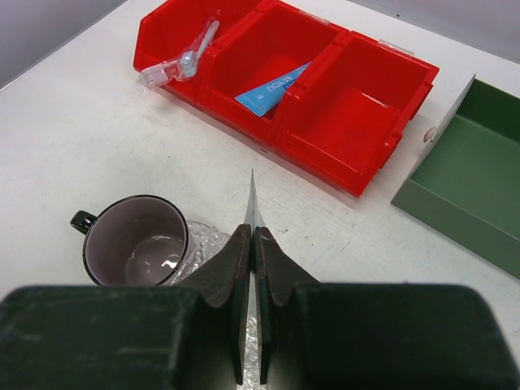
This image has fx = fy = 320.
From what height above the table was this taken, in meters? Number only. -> 0.343
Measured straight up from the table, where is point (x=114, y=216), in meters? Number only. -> 0.080
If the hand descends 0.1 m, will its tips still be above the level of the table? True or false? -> True
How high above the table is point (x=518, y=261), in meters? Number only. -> 0.030
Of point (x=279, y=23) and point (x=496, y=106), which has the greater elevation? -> point (x=279, y=23)
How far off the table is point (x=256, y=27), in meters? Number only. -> 0.072
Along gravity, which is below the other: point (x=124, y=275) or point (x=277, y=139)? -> point (x=124, y=275)
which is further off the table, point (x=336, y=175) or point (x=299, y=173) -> point (x=336, y=175)
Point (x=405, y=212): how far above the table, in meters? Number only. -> 0.000
